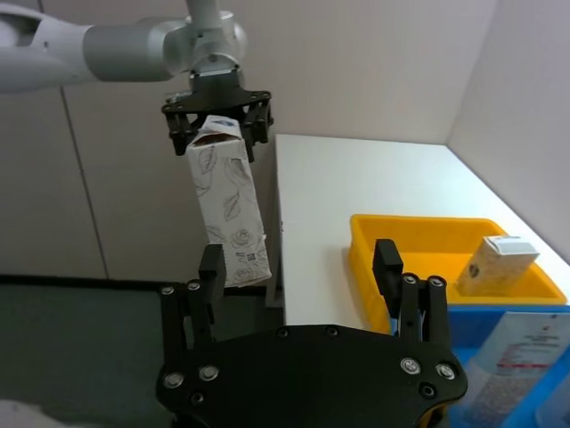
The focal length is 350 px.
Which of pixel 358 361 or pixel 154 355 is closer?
pixel 358 361

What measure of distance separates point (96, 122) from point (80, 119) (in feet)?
0.14

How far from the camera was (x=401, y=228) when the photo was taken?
572 mm

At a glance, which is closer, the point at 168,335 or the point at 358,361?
the point at 358,361

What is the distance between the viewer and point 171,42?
44.1 cm

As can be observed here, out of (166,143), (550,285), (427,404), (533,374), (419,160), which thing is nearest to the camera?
(427,404)

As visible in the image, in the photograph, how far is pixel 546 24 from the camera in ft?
2.10

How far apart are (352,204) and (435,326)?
57.6 cm

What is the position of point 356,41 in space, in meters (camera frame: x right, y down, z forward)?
(0.177, -0.433, 0.881)

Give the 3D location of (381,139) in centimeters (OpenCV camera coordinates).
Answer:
(27.5, -21.1, 101.3)

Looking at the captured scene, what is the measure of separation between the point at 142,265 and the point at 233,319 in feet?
1.31

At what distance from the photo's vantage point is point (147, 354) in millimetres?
1136

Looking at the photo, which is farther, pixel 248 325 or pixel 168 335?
pixel 248 325

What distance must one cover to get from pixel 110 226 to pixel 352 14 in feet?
3.28

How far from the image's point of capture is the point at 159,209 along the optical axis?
3.812 feet

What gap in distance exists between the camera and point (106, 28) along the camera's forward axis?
1.454 ft

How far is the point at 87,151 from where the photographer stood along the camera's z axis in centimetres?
104.5

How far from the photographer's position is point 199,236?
1224mm

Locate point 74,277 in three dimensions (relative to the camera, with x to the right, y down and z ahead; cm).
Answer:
(-82.6, 25.4, 135.0)

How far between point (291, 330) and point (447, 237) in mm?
524

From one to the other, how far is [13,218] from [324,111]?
43.51 inches

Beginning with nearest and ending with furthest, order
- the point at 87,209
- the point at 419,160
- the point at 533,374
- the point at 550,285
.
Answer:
1. the point at 533,374
2. the point at 550,285
3. the point at 419,160
4. the point at 87,209

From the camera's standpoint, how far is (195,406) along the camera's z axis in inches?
3.87
